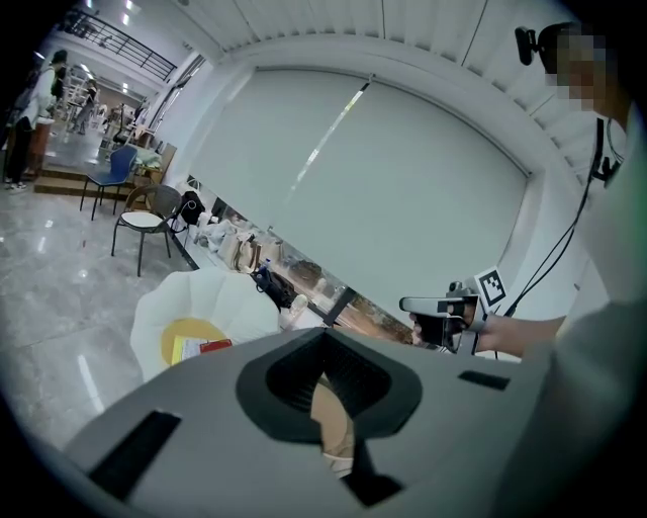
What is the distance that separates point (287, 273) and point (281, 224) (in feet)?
2.04

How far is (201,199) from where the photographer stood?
153.8 centimetres

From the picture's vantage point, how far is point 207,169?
1432mm

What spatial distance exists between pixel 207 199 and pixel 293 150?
121.0cm

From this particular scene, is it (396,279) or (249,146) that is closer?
(396,279)

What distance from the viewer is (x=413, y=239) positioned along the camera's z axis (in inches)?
38.50

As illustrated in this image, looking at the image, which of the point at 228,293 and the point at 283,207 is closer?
the point at 228,293

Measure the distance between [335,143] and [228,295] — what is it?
4.467 feet

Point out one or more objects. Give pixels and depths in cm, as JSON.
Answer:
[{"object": "book", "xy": [214, 346], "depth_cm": 61.6}, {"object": "sofa", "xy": [218, 294], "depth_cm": 82.4}]

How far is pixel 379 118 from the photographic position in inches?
38.61

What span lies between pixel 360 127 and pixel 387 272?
118.0 cm

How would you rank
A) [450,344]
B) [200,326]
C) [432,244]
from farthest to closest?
[432,244]
[200,326]
[450,344]

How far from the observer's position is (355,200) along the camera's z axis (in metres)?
1.07

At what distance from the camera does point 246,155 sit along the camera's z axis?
1.29 metres

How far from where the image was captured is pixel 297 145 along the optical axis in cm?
115.4

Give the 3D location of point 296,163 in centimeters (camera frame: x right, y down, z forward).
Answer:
(-21.7, -76.8, 116.2)

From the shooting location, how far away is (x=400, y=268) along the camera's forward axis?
100.6 centimetres

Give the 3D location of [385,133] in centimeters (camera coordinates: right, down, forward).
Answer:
(50.5, -97.6, 98.1)
